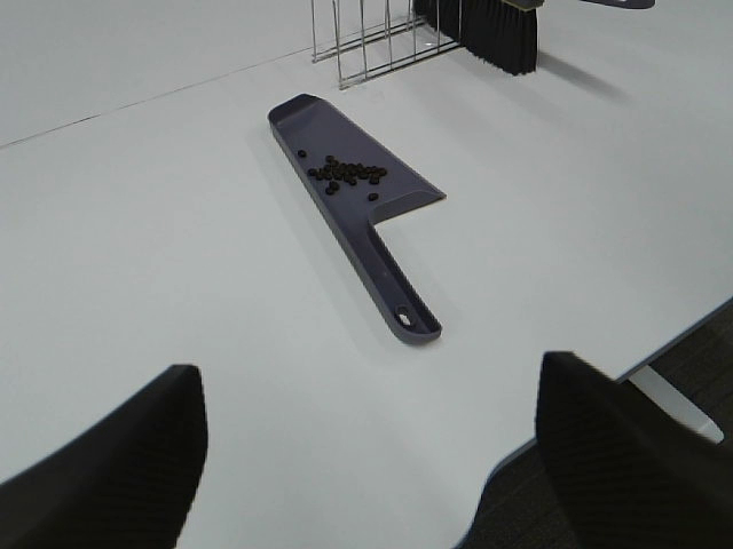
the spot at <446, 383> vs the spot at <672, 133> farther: The spot at <672, 133>
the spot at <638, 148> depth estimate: 53.8 cm
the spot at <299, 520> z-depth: 33.4 cm
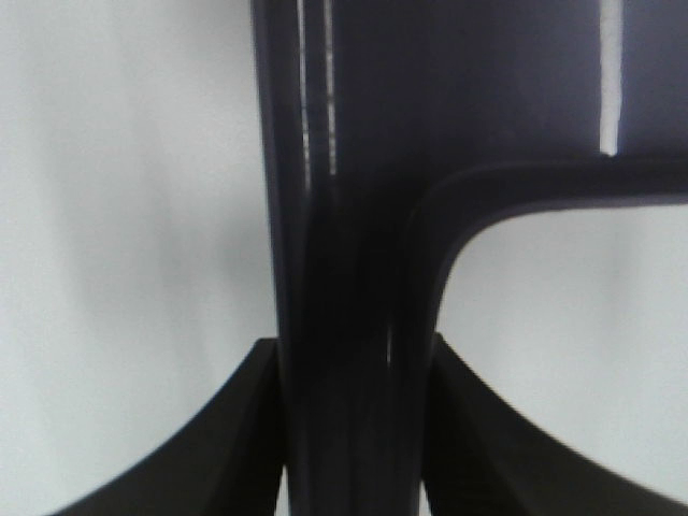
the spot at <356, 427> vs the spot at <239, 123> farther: The spot at <239, 123>
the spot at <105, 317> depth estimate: 15.8 cm
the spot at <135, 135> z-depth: 14.3 cm
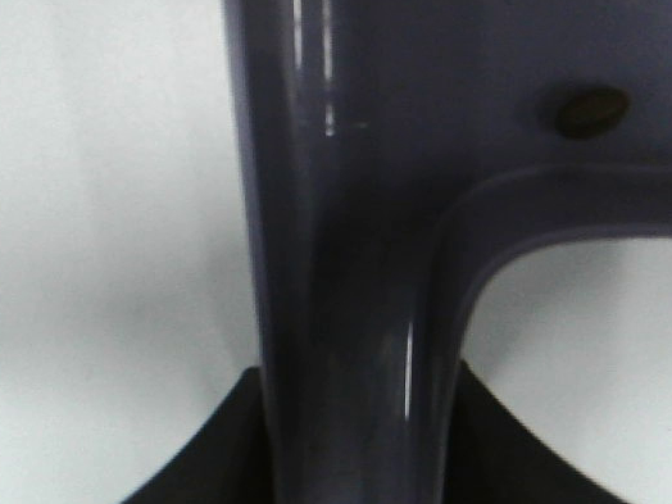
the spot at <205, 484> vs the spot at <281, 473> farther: The spot at <281, 473>
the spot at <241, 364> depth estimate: 12.0 cm
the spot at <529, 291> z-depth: 11.2 cm
